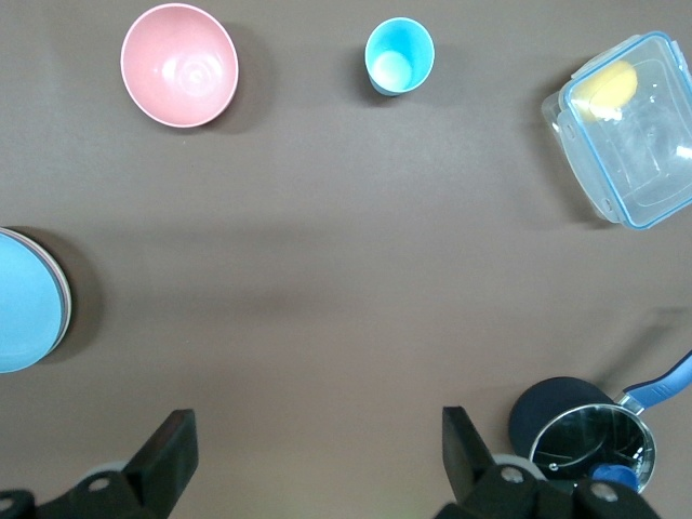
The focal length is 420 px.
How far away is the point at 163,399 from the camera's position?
621mm

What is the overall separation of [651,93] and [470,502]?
58.4cm

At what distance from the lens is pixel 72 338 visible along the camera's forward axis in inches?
23.68

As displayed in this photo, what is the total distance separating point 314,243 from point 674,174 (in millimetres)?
465

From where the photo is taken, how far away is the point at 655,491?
2.165ft

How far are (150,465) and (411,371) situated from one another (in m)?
0.536

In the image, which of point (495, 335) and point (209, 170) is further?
point (495, 335)

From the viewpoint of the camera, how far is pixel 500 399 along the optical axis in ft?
2.065

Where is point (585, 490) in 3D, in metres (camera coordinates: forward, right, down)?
(0.097, 0.055, 0.054)

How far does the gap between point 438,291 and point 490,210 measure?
0.133 meters

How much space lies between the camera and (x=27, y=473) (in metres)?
0.638

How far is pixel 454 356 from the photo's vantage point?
61.4 cm

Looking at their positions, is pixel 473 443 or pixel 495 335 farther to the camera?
pixel 495 335

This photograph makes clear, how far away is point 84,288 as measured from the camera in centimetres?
58.8

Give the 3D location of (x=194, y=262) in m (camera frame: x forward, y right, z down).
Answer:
(0.584, -0.216, 0.001)

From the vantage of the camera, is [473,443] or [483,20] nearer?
[473,443]

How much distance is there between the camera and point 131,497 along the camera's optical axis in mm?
98
